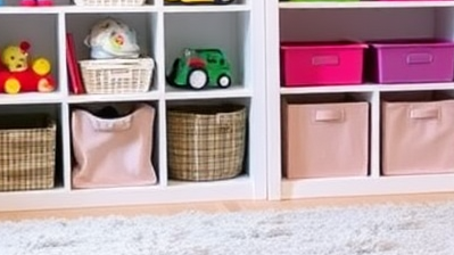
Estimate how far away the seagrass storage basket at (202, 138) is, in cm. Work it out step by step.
Edge pixels: (166, 142), (248, 142)
True size: about 28.4 cm
Apparent size = 248 - 166 = 82 px
Focal length: about 1340 px
Depth = focal length * true size / apparent size = 1340 * 28.4 / 82 = 464.1 cm
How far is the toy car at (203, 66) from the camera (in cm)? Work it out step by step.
Edge pixels: (167, 76), (232, 76)
True size: about 22.8 cm
Apparent size = 232 - 167 = 65 px
Depth = focal length * true size / apparent size = 1340 * 22.8 / 65 = 470.0 cm
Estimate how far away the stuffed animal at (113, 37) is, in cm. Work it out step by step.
Edge pixels: (86, 41), (138, 41)
True size: about 17.9 cm
Apparent size = 138 - 86 = 52 px
Depth = focal length * true size / apparent size = 1340 * 17.9 / 52 = 461.3 cm
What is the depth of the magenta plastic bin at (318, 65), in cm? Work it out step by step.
Edge pixels: (280, 65), (365, 65)
True size: about 29.9 cm
Apparent size = 365 - 280 = 85 px
Depth = focal length * true size / apparent size = 1340 * 29.9 / 85 = 471.4 cm
